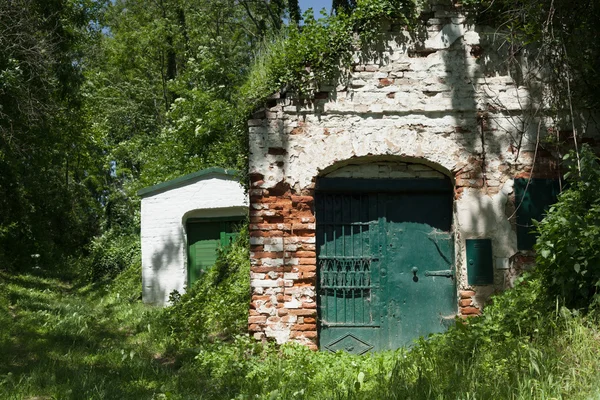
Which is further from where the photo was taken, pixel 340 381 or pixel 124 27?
pixel 124 27

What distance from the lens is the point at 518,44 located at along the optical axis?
7.44m

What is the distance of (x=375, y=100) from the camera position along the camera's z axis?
7.54 meters

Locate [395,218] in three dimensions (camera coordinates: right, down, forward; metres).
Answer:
(1.24, 0.24, 7.68)

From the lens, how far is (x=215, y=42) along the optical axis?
2172cm

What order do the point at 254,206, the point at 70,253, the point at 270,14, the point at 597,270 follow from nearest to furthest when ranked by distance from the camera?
the point at 597,270 < the point at 254,206 < the point at 70,253 < the point at 270,14

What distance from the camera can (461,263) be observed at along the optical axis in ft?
24.3

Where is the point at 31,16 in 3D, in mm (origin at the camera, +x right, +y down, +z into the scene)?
(-5517, -3770, 12188)

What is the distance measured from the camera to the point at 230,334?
8070mm

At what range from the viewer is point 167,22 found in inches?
990

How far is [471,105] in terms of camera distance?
7523mm

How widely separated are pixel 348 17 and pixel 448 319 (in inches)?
161

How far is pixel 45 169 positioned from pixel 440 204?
11.1 metres

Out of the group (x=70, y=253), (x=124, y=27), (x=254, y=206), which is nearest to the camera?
(x=254, y=206)

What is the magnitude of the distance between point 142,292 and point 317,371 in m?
7.67

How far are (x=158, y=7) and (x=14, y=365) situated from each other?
75.2 ft

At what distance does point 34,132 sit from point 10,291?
11.3 feet

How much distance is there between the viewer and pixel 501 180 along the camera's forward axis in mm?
7496

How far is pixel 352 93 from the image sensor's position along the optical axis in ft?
24.8

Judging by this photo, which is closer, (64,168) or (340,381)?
(340,381)

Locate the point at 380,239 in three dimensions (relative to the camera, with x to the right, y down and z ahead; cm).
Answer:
(103, 51, 762)

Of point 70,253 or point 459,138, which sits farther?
point 70,253

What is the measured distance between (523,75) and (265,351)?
4.76 meters
